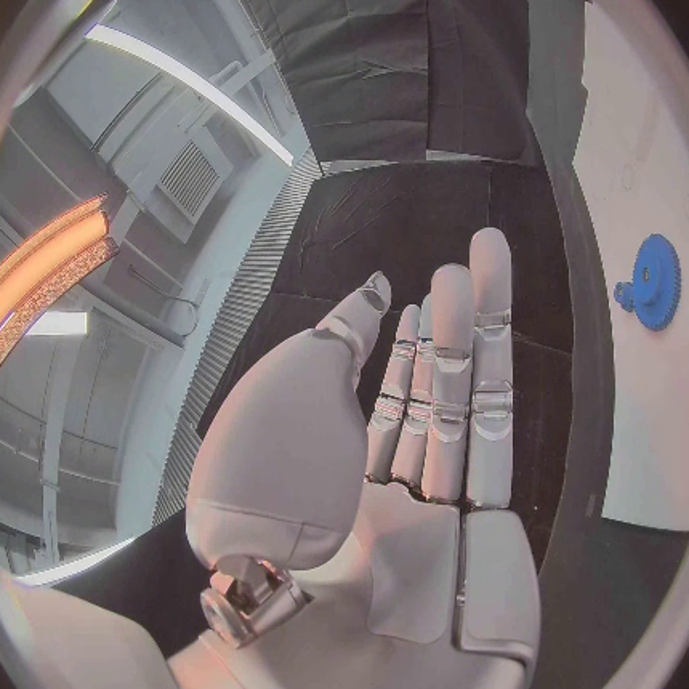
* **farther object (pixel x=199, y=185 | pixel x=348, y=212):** pixel x=199, y=185
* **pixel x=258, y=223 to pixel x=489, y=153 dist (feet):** 5
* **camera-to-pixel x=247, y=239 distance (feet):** 5
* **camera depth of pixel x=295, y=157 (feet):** 5
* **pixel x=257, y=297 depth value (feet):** 4
